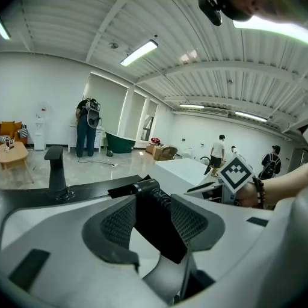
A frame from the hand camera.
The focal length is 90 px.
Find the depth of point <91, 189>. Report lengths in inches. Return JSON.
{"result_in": 13.1}

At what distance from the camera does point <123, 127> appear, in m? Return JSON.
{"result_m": 3.669}

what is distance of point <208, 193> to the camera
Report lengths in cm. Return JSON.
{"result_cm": 20.2}

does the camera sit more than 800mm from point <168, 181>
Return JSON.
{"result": true}

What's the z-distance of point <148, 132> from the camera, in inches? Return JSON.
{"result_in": 196.7}

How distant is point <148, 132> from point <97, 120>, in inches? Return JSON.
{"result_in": 127.0}

